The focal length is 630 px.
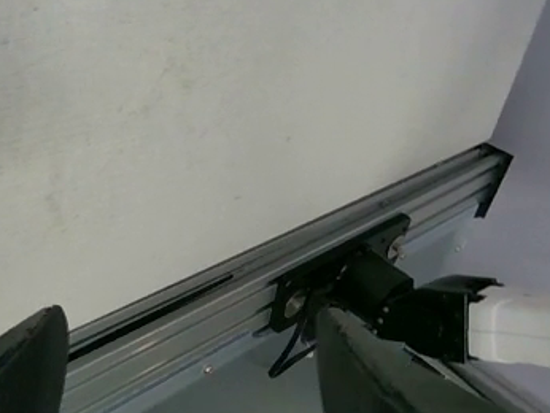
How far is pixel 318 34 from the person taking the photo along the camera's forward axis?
1.412 ft

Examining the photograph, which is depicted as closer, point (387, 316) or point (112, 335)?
point (112, 335)

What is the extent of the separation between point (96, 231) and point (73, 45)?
116mm

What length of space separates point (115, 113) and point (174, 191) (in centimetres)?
8.0

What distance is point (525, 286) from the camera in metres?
0.847

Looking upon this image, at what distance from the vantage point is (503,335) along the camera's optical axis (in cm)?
52.1

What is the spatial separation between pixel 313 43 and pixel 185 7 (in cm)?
12.0

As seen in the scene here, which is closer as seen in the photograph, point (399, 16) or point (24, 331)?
point (24, 331)

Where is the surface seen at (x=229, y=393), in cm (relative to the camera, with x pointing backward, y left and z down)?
(-60.7, 4.5, 18.5)

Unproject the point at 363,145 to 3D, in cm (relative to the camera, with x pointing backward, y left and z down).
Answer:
(-54.9, -7.4, -5.2)

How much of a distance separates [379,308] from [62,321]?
46.9 cm

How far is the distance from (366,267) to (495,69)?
247mm

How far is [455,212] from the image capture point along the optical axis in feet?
2.618

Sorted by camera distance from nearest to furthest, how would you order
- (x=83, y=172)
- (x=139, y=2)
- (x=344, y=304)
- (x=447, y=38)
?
(x=139, y=2)
(x=83, y=172)
(x=447, y=38)
(x=344, y=304)

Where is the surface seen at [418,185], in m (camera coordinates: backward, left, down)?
(-0.676, -0.149, -0.022)

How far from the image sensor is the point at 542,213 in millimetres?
809

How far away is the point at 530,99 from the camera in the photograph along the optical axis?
780 millimetres

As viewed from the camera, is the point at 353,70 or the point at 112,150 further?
the point at 353,70

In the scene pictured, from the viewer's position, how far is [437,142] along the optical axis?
2.168 feet

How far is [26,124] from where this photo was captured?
0.975 ft

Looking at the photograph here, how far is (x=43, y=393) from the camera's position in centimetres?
12.5

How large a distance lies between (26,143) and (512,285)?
722mm

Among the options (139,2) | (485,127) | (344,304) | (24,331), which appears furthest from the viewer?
(485,127)
